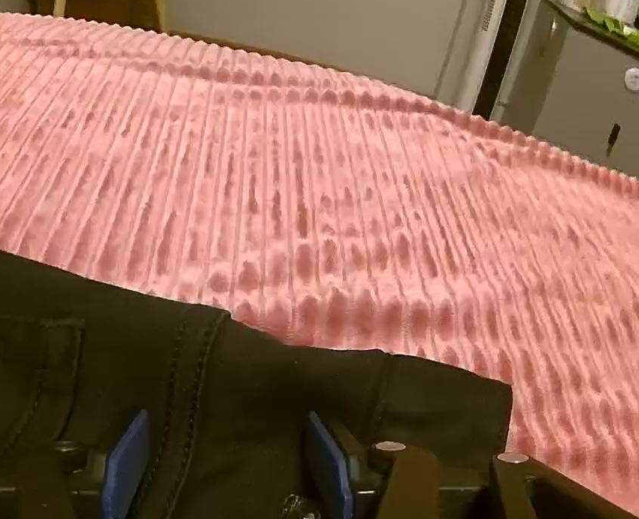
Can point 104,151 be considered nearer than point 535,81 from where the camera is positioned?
Yes

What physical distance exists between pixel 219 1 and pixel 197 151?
1583mm

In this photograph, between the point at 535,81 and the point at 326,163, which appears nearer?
the point at 326,163

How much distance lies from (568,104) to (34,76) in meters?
1.229

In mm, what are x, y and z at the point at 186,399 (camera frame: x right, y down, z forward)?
(-35, 37, 142)

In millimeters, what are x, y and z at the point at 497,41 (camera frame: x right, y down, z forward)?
(491, -579, 1369)

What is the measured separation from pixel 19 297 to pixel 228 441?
7.5 centimetres

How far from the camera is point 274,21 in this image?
1.693 meters

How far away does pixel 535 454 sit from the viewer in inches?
8.08

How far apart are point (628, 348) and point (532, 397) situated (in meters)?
0.087

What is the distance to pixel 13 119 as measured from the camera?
0.309m

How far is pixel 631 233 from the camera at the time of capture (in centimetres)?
37.2

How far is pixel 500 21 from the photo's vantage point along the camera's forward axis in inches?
52.36

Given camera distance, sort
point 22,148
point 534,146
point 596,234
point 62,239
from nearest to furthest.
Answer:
point 62,239, point 22,148, point 596,234, point 534,146

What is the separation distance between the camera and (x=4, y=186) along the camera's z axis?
0.848 ft

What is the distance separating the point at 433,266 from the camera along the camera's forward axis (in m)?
0.281

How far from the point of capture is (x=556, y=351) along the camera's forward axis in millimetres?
256

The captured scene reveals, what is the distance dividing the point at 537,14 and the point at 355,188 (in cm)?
137.0

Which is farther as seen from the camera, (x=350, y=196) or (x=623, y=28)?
(x=623, y=28)

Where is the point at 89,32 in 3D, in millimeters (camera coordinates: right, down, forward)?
(-199, -209, 443)

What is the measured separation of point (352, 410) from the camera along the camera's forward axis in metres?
0.146

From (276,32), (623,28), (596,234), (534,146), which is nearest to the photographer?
(596,234)

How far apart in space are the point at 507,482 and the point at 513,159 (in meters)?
0.361
